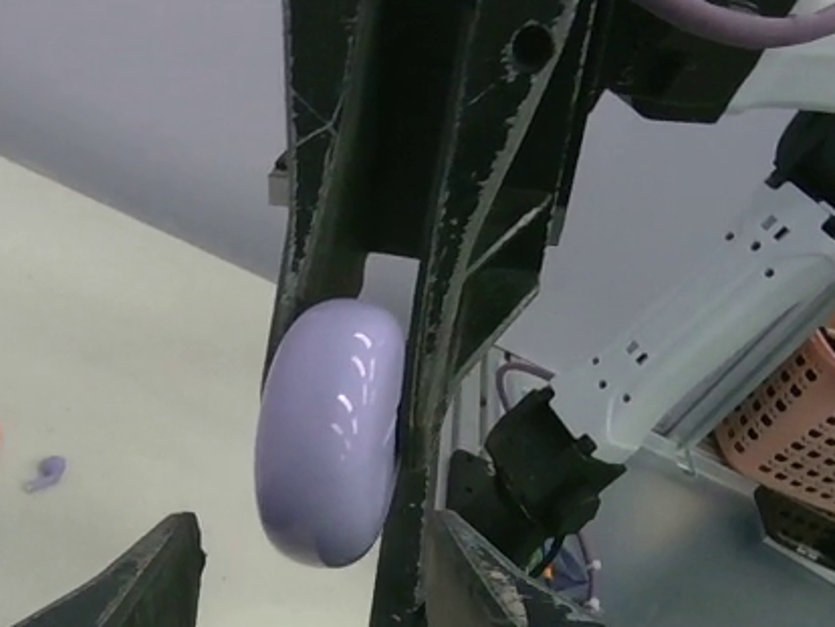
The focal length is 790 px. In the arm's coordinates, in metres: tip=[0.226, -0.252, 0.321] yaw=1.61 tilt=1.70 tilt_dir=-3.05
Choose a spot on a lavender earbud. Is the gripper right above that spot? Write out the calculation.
Lavender earbud: pixel (333, 388)
Going straight down, the gripper lands at: (308, 523)
Offset right in the image ~ -0.008 m (measured in the arm's xy plane; from this camera angle, the point appears right of the landing spot)
Offset up in the image ~ -0.002 m
Image right, in the arm's axes = (cos(yaw), sin(yaw)) = (cos(1.61), sin(1.61)) = (-0.039, 0.999)
Image up, in the arm's axes = (-sin(yaw), cos(yaw)) = (-0.999, -0.039)
Move = offset right * image right + offset up * image up = -0.008 * (-0.039, 0.999) + (-0.002) * (-0.999, -0.039) = (0.002, -0.008) m
Target = tip + move = (0.226, -0.252) + (0.002, -0.008) = (0.228, -0.260) m
Length of the move = sqrt(0.002**2 + (-0.008)**2) = 0.008 m
Lined up (within 0.02 m)? 0.008 < 0.02, so yes
